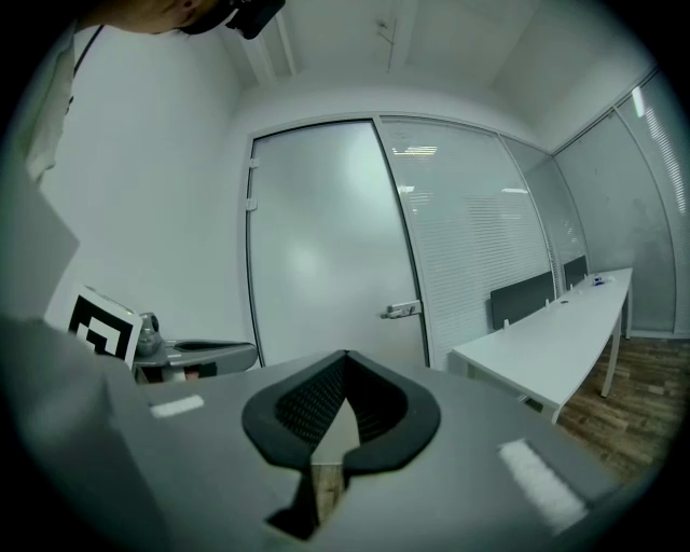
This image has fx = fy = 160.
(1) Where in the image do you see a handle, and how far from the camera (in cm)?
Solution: (401, 312), 74.0 centimeters
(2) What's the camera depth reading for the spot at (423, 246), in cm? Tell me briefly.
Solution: 78.4 centimeters, roughly.
